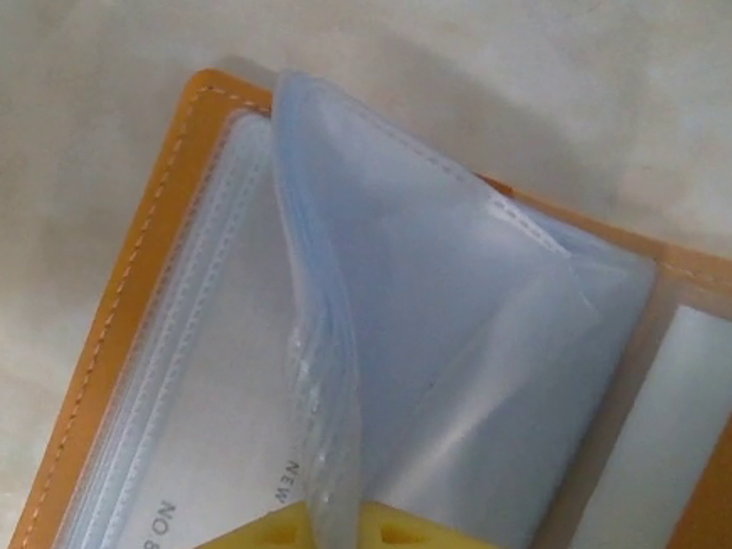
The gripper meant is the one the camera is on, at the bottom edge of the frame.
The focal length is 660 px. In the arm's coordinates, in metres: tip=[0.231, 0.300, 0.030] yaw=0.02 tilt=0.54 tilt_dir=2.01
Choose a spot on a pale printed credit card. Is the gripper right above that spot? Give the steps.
Pale printed credit card: pixel (209, 465)
Going straight down, the gripper lands at: (359, 497)
Error right in the image ≈ -0.026 m
Error up in the image ≈ 0.005 m
Image right, in the arm's axes = (cos(yaw), sin(yaw)) = (cos(0.02), sin(0.02)) = (1.000, 0.020)
Image up, in the arm's axes = (-sin(yaw), cos(yaw)) = (-0.020, 1.000)
Move = error right × image right + error up × image up = -0.026 × (1.000, 0.020) + 0.005 × (-0.020, 1.000) = (-0.026, 0.004) m
Goal = tip + move = (0.231, 0.300) + (-0.026, 0.004) = (0.205, 0.304) m
Distance to move = √((-0.026)² + 0.004²) = 0.026 m
Lined up (within 0.02 m)? 0.026 ≥ 0.02, so no
